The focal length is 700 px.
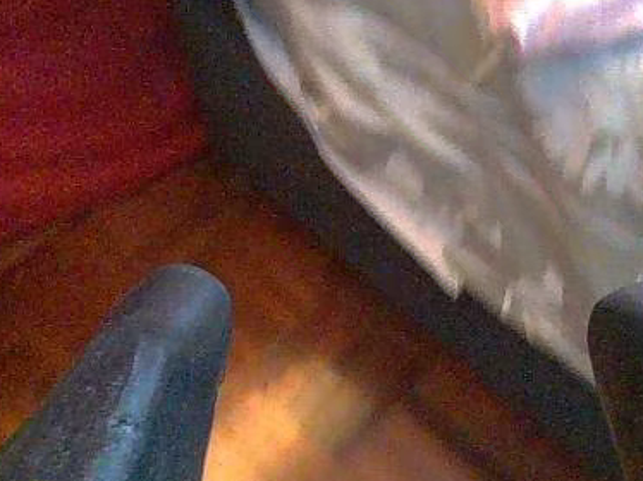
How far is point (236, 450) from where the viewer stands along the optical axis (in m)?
0.62

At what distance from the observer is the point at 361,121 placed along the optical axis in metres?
0.46

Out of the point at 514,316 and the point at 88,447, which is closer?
the point at 88,447

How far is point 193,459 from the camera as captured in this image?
3.09 inches

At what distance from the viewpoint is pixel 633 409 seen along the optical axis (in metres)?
0.09

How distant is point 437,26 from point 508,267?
0.534 feet

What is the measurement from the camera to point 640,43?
0.29 metres

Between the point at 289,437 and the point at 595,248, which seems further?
the point at 289,437

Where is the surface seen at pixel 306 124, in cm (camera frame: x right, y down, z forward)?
(-1.0, -8.5, 51.7)

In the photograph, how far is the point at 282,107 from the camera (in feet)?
1.79

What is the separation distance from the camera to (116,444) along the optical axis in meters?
0.06

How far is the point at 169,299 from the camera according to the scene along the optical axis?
0.09m

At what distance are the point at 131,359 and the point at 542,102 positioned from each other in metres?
0.31

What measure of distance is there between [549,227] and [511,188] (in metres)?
0.03

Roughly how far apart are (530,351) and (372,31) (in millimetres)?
251

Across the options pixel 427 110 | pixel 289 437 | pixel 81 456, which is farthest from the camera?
pixel 289 437

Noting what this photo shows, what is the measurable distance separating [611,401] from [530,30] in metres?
0.23

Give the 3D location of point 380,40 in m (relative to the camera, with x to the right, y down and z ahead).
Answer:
(0.035, -0.116, 0.405)

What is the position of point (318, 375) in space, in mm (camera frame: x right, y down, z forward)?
(-2, 128, 646)

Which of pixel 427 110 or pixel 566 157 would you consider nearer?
pixel 566 157

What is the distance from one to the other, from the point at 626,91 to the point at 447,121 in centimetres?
12.1

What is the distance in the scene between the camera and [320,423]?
0.62m

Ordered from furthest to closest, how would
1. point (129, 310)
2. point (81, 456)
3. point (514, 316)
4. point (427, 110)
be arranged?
1. point (514, 316)
2. point (427, 110)
3. point (129, 310)
4. point (81, 456)
